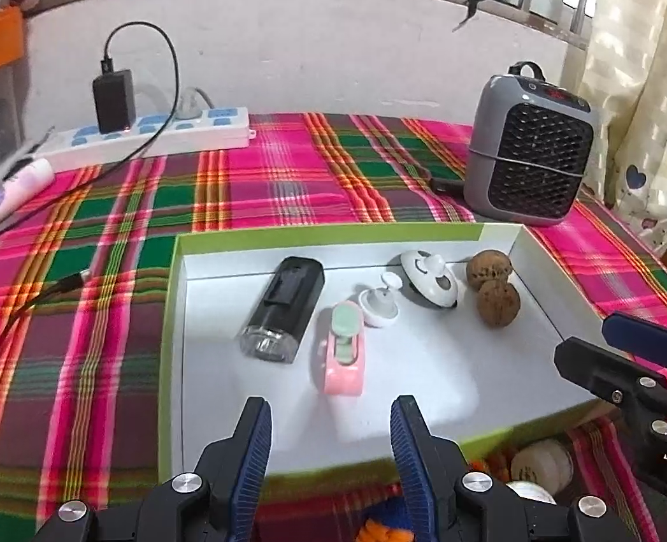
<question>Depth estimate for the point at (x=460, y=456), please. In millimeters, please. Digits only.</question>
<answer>85</answer>
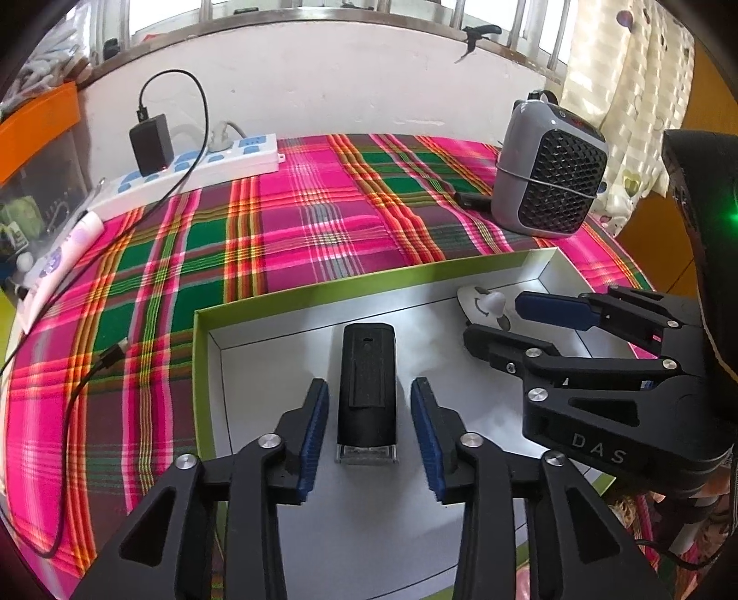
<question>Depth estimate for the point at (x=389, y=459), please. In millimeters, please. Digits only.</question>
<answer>103</answer>
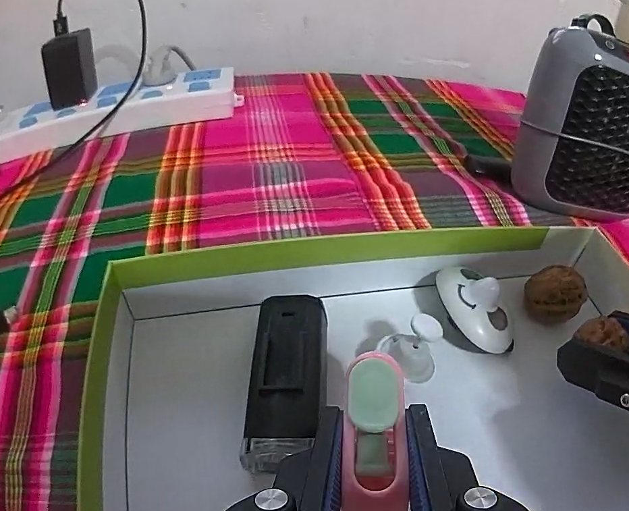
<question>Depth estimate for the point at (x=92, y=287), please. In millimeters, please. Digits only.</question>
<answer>187</answer>
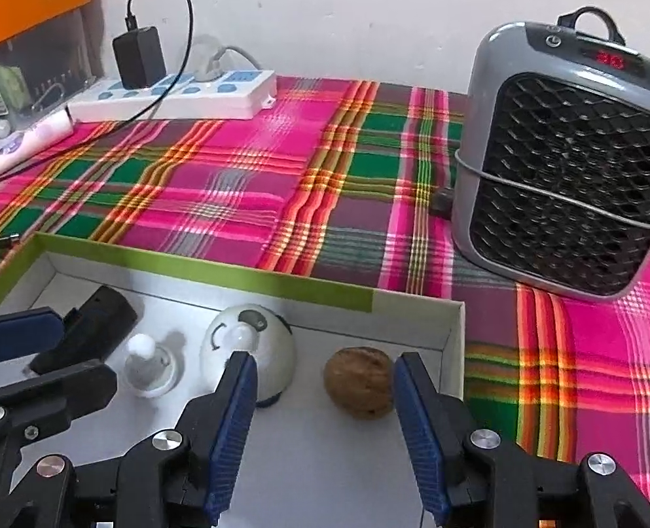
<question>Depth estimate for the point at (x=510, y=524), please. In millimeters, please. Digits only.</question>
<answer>53</answer>
